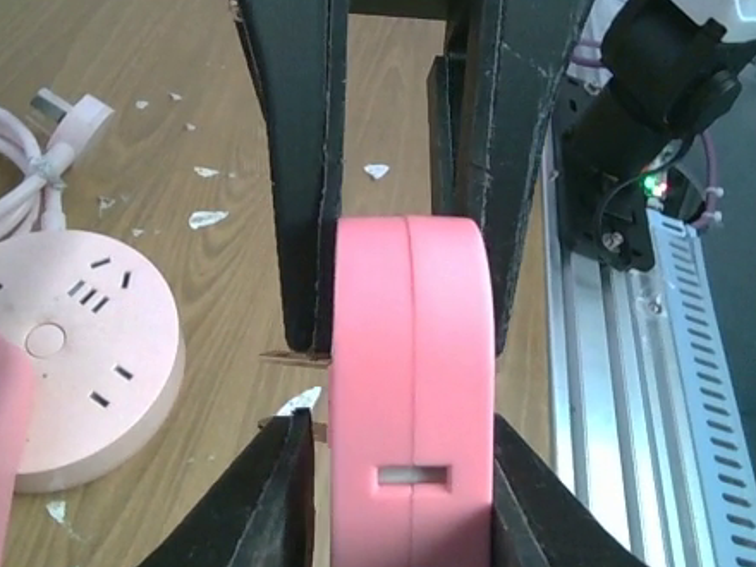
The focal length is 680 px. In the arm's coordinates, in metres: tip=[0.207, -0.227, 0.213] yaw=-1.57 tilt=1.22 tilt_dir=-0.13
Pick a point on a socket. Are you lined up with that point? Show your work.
Socket: pixel (413, 363)
Where the gripper would land if lowered vertically: (385, 456)
Error right in the picture: about -0.007 m (measured parallel to the ground, though from here the point appears right of the landing spot)
Error up in the picture: about -0.003 m
Picture right, in the arm's axes = (cos(yaw), sin(yaw)) = (cos(-1.57), sin(-1.57)) = (0.001, -1.000)
Picture up, in the arm's axes = (-sin(yaw), cos(yaw)) = (1.000, 0.001)
Move = error right * picture right + error up * picture up = -0.007 * (0.001, -1.000) + (-0.003) * (1.000, 0.001) = (-0.003, 0.007) m
Goal = tip + move = (0.207, -0.227) + (-0.003, 0.007) = (0.204, -0.220) m
Distance to move = sqrt((-0.003)^2 + 0.007^2) = 0.008 m
Lined up (within 0.02 m)? 0.008 < 0.02, so yes
